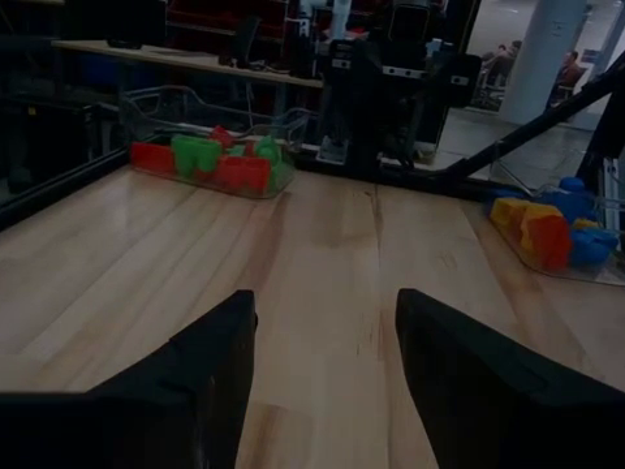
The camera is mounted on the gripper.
**is point [598, 343] more distant from the lens than point [262, 159]**
no

**Point [354, 358] is less than 50 centimetres from camera, true?**
yes

**Estimate the distance from the camera to point [443, 326]. Answer in a sentence.**
Point [443, 326] sits about 8.3 centimetres away.

**is point [235, 388] closer than 10 centimetres to the camera**
yes

**How far is point [479, 422] from where the picture was taken? Answer in a sentence.**
The depth is 7.0 centimetres.

